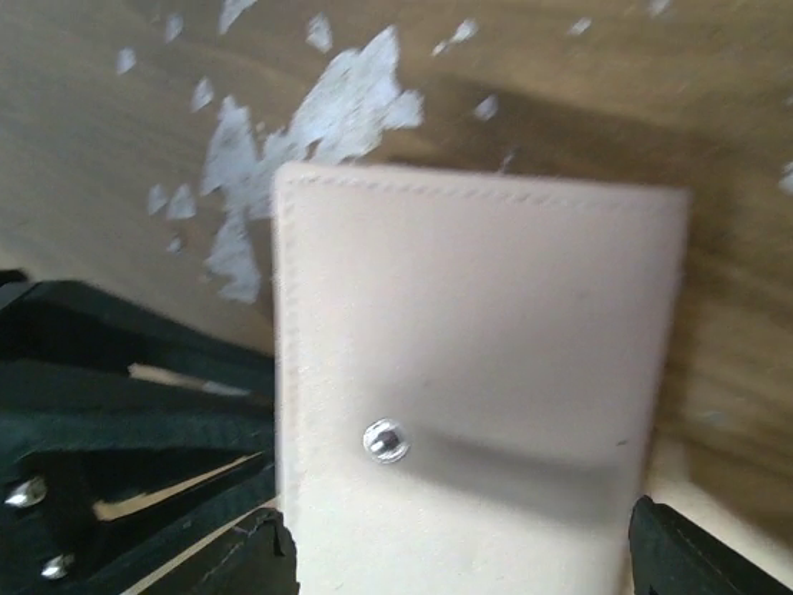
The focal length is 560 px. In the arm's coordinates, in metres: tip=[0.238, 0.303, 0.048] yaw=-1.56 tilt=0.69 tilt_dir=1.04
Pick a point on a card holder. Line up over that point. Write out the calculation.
Card holder: pixel (475, 313)
Spot straight below the gripper: (536, 488)
Offset right in the picture ≈ -0.011 m
Offset up in the picture ≈ 0.036 m
Picture right, in the arm's axes = (cos(yaw), sin(yaw)) = (cos(-1.56), sin(-1.56)) = (0.011, -1.000)
Picture up, in the arm's axes = (-sin(yaw), cos(yaw)) = (1.000, 0.011)
Move = offset right × picture right + offset up × picture up = -0.011 × (0.011, -1.000) + 0.036 × (1.000, 0.011) = (0.036, 0.011) m
New position = tip + move = (0.238, 0.303) + (0.036, 0.011) = (0.274, 0.314) m
Distance to move = √(0.036² + 0.011²) = 0.038 m
Lined up to begin with (within 0.02 m)? 0.038 ≥ 0.02, so no
